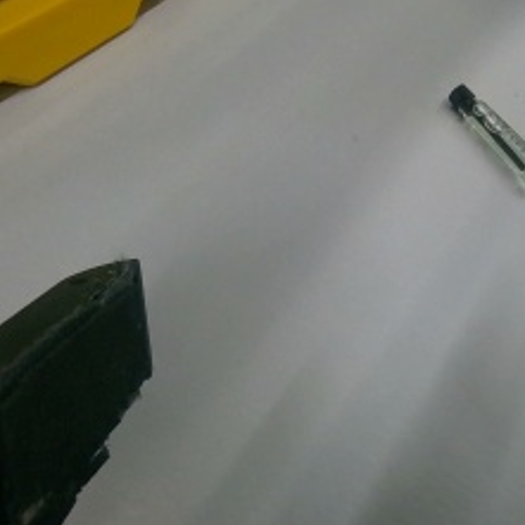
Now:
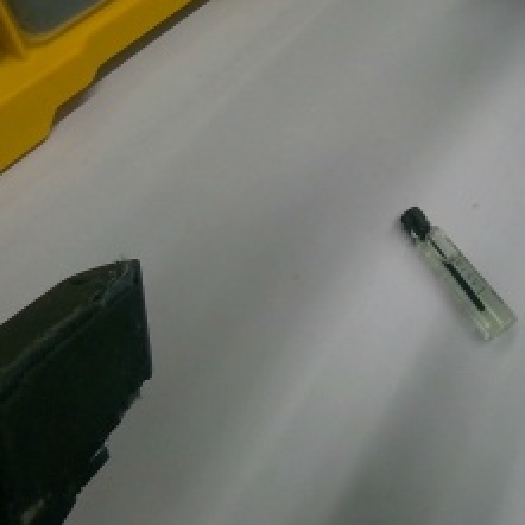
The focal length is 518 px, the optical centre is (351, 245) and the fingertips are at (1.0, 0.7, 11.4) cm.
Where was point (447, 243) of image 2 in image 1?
[491, 114]
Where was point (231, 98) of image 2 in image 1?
[294, 3]
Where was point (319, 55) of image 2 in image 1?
out of view
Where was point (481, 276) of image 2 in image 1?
[522, 139]
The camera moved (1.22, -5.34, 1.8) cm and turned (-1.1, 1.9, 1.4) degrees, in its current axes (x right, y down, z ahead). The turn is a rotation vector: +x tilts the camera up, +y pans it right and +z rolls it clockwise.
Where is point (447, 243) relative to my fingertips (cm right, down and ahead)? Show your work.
Match in image 1: (491, 114)
Lens distortion: small
With the camera's turn undone = (491, 114) rotated by (1.1, -1.9, -1.4) degrees = (470, 101)
Parallax in y = 101 - 243 = -142 px
Pixels from centre = 101 - 245 = -144 px
Depth = (focal length * move down - pixels from centre * move ahead) / parallax = (518 * (-5.34) - (-144) * 1.8) / (-142) = (-2766.12 - (-259.2)) / (-142) = -2506.92 / (-142) = 17.7 cm
Right of the camera = (x - centre x) * depth / focal length = (447 - 351) * 17.7 / 518 = 3.3 cm
Down from the camera = (y - centre y) * depth / focal length = (243 - 245) * 17.7 / 518 = -0.1 cm
From the fingertips = (right, down, depth) - fingertips = (3.3, -0.1, 17.7) - (1.0, 0.7, 11.4) = (2.3, -0.8, 6.3) cm
Would closing now pinch that exact spot? no
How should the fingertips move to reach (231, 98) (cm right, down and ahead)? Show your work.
Match in image 1: (294, 3)
Lens distortion: small
With the camera's turn undone = (294, 3) rotated by (1.1, -1.9, -1.4) degrees = (270, -9)
Parallax in y = -9 - 98 = -107 px
Pixels from centre = -9 - 245 = -254 px
Depth = (focal length * move down - pixels from centre * move ahead) / parallax = (518 * (-5.34) - (-254) * 1.8) / (-107) = (-2766.12 - (-457.2)) / (-107) = -2308.92 / (-107) = 21.6 cm
Right of the camera = (x - centre x) * depth / focal length = (231 - 351) * 21.6 / 518 = -5.0 cm
Down from the camera = (y - centre y) * depth / focal length = (98 - 245) * 21.6 / 518 = -6.1 cm
From the fingertips = (right, down, depth) - fingertips = (-5.0, -6.1, 21.6) - (1.0, 0.7, 11.4) = (-6.0, -6.8, 10.2) cm
Would closing now pinch that exact spot? no
